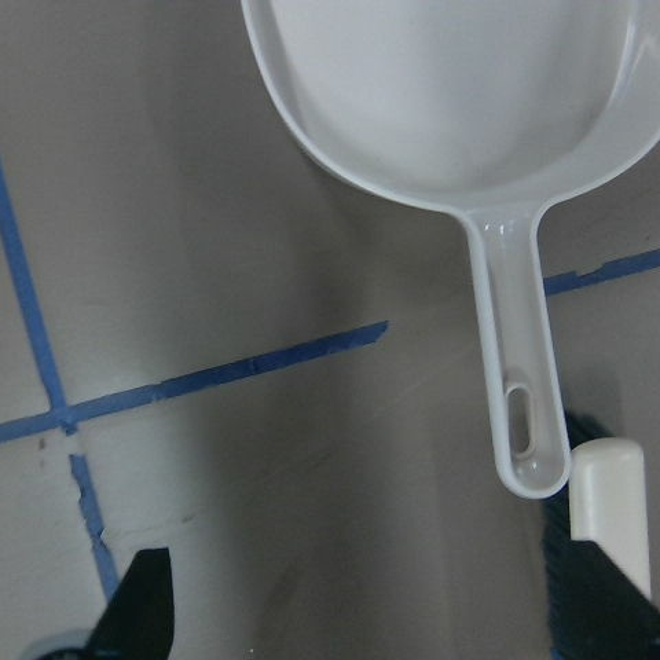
<question>Tell me how far the end effector's fingertips are from the pan handle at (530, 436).
a) 22 centimetres b) 15 centimetres</question>
<answer>b</answer>
